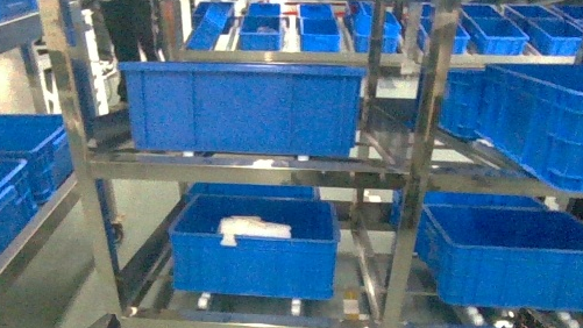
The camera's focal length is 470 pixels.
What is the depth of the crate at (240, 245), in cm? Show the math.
True size: about 40.1 cm
Edges: (172, 242), (336, 251)
Size in pixels = sqrt((336 - 172)^2 + (251 - 242)^2) = 164 px
Distance = focal length * true size / size in pixels = 470 * 40.1 / 164 = 114.9 cm
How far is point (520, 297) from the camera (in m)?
1.170
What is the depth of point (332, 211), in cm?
135.4
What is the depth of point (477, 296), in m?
1.176
